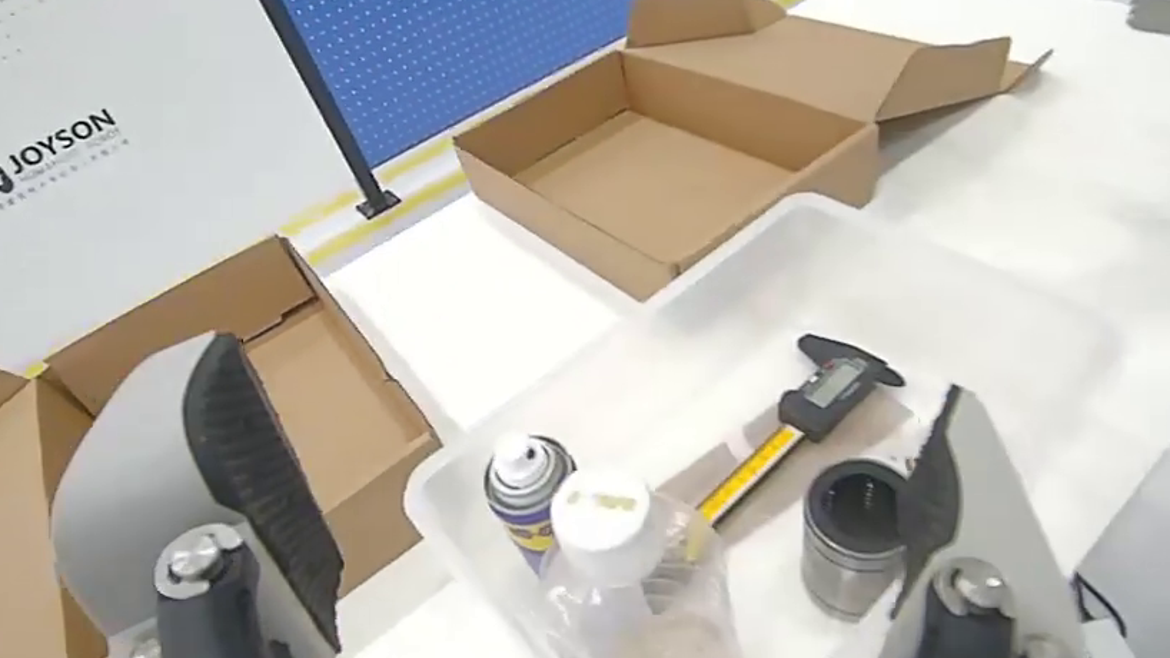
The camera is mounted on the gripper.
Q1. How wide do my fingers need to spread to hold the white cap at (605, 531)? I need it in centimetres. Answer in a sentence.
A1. I'd estimate 2.8 cm.

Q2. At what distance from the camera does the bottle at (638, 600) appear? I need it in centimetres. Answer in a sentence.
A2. I'd estimate 20.1 cm.

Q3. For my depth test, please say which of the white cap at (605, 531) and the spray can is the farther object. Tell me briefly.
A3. Probably the spray can.

